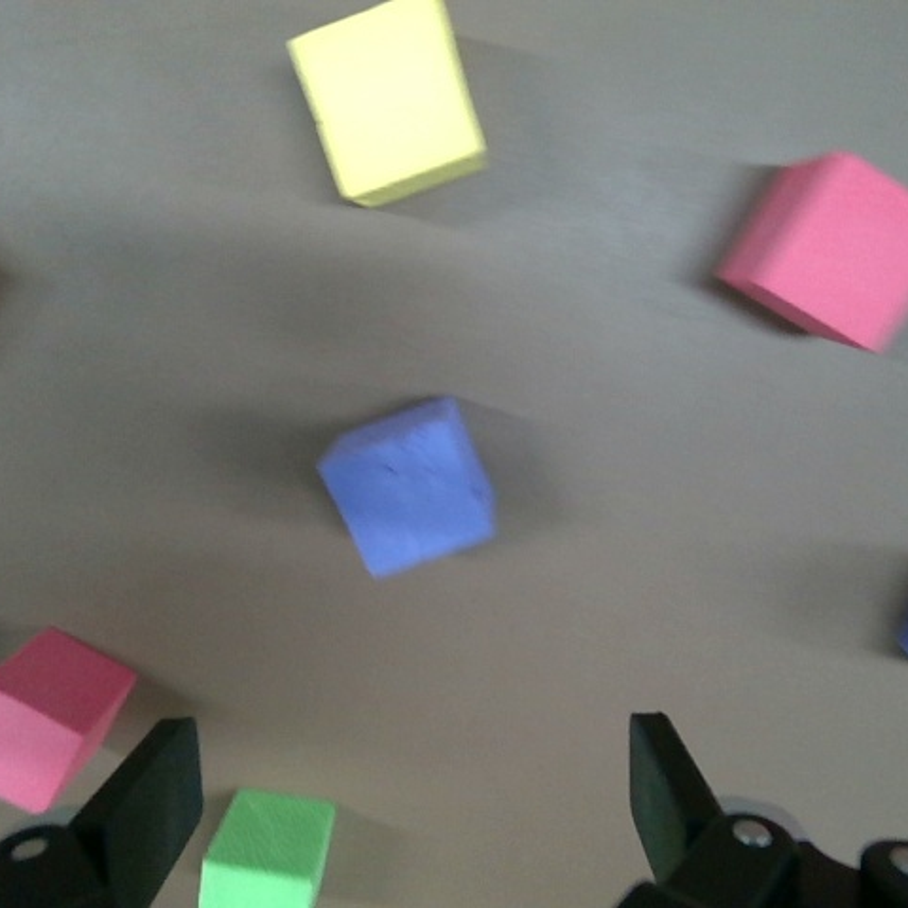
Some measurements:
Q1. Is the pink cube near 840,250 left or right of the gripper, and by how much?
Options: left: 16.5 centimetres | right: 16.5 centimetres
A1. right: 16.5 centimetres

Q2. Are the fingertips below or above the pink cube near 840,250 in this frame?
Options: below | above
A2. below

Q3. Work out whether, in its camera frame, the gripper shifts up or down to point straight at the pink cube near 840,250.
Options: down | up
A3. up

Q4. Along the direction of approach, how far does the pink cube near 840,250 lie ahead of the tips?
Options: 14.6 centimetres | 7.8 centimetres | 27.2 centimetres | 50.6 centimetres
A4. 14.6 centimetres

